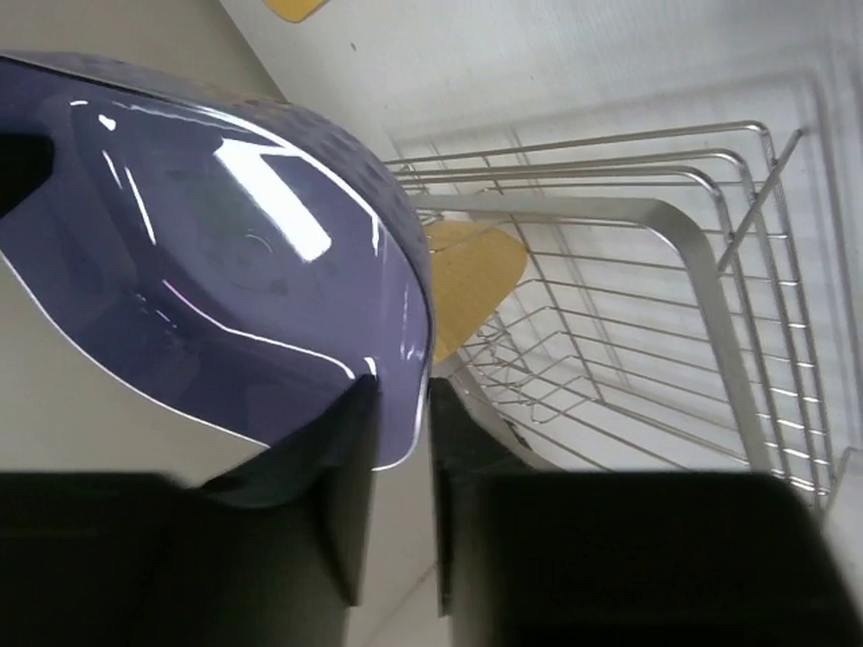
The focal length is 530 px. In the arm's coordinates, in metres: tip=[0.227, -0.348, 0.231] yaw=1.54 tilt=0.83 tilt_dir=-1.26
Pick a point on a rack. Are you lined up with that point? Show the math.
Rack: pixel (701, 270)
Where the gripper would land, going straight down: (789, 36)
Offset right in the picture ≈ 0.037 m (as if seen from straight overhead; perspective puts the point's pixel left of the landing spot)
Offset up in the picture ≈ -0.016 m
Picture right, in the arm's axes = (cos(yaw), sin(yaw)) = (cos(1.54), sin(1.54)) = (0.031, 1.000)
Picture up, in the arm's axes = (-sin(yaw), cos(yaw)) = (-1.000, 0.031)
Move = offset right × picture right + offset up × picture up = 0.037 × (0.031, 1.000) + (-0.016) × (-1.000, 0.031) = (0.017, 0.037) m
Target = tip + move = (0.227, -0.348) + (0.017, 0.037) = (0.244, -0.311) m
Distance to move = √(0.017² + 0.037²) = 0.041 m
Lined up (within 0.02 m)? 0.041 ≥ 0.02, so no
